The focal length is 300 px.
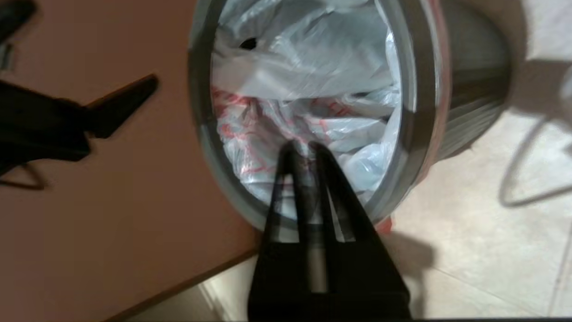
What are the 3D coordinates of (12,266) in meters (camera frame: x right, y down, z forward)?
(-0.482, 0.185, 0.510)

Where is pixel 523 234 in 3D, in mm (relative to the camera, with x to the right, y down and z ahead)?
(290, 90, 362)

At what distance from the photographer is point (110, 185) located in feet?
1.945

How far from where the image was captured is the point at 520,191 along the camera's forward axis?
1.161ft

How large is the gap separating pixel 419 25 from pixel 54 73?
588 millimetres

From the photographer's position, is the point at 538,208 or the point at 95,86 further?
the point at 95,86

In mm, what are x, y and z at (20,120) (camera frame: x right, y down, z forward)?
(-199, -30, 217)

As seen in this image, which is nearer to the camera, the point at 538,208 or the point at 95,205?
the point at 538,208

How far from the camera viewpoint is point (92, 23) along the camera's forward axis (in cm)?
52.3

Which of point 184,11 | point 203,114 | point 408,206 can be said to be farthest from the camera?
point 184,11

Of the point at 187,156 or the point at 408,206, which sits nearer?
the point at 408,206

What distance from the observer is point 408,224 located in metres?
0.482

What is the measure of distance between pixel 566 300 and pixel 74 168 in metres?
0.764

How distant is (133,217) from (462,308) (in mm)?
634

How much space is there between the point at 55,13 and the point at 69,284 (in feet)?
1.645

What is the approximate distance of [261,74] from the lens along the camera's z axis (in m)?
0.285

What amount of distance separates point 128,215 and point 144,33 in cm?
37.6

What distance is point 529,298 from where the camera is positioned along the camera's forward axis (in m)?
0.374

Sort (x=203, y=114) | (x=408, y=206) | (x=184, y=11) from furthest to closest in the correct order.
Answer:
1. (x=184, y=11)
2. (x=408, y=206)
3. (x=203, y=114)

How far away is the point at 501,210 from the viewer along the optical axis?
0.375 meters

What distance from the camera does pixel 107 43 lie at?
54.5 centimetres

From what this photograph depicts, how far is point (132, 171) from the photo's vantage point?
2.026ft

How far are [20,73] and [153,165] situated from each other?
0.882ft
